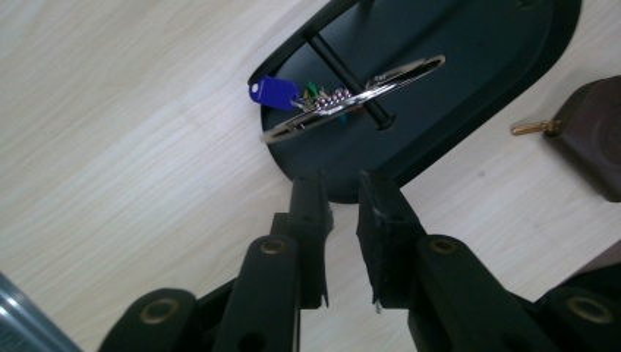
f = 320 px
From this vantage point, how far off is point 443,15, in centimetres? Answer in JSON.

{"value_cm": 27.9}

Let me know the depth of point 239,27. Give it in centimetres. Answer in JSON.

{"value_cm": 26.9}

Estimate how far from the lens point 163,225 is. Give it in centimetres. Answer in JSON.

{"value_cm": 28.7}

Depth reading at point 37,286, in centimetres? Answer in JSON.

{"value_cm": 28.5}

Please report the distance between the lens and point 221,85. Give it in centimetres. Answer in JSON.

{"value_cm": 27.4}

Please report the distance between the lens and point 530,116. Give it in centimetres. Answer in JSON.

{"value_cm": 30.2}

